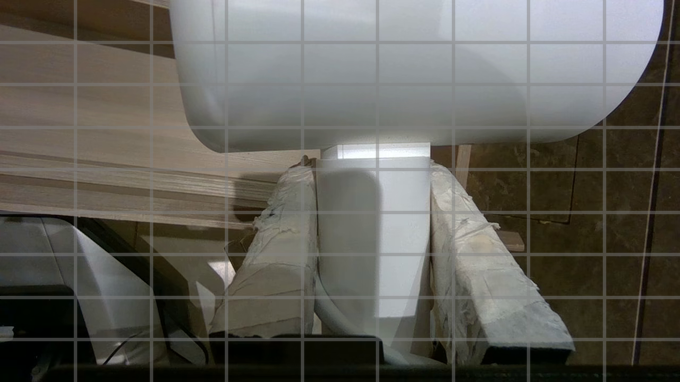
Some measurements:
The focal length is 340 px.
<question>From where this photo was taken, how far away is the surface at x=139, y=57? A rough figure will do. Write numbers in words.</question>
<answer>four hundred thirty millimetres</answer>
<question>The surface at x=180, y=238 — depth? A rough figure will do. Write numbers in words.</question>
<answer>five hundred ninety-nine millimetres</answer>
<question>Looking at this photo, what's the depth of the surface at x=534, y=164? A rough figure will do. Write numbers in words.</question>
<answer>four hundred fifty-nine millimetres</answer>
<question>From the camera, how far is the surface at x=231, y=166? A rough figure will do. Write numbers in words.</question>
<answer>four hundred seventy-one millimetres</answer>
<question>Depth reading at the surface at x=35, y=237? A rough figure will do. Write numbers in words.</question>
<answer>four hundred thirty-three millimetres</answer>
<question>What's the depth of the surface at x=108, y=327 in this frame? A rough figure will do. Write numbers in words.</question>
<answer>four hundred fifty-four millimetres</answer>
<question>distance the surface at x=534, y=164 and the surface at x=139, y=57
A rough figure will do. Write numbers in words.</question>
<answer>five hundred thirty-three millimetres</answer>
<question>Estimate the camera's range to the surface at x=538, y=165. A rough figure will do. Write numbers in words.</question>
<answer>four hundred fifty-three millimetres</answer>
